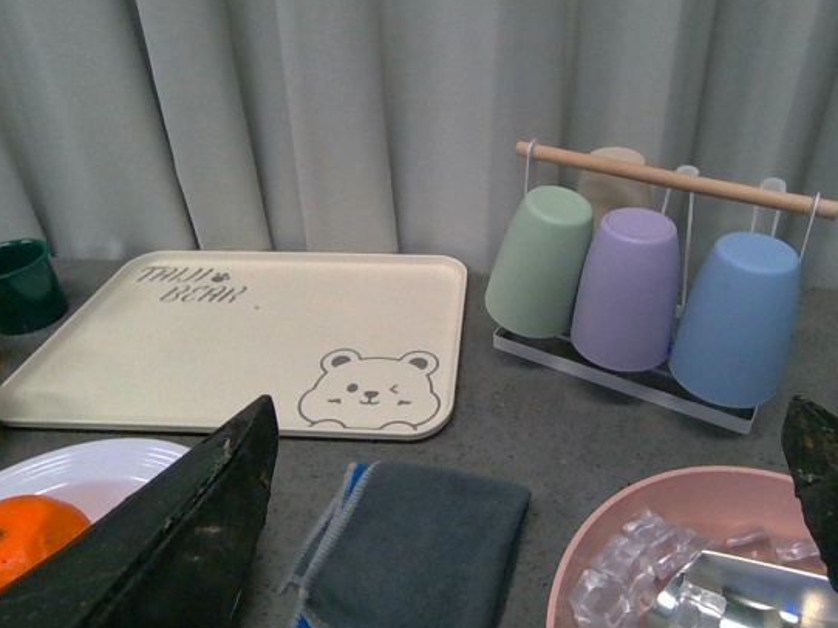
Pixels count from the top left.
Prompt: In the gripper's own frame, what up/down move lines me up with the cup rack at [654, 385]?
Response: down by 26.2cm

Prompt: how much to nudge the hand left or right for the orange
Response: left by 25.9cm

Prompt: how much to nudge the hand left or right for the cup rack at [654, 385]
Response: right by 14.4cm

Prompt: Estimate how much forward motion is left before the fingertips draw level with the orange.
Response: 14.8cm

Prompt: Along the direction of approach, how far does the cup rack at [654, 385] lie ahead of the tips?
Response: 31.5cm

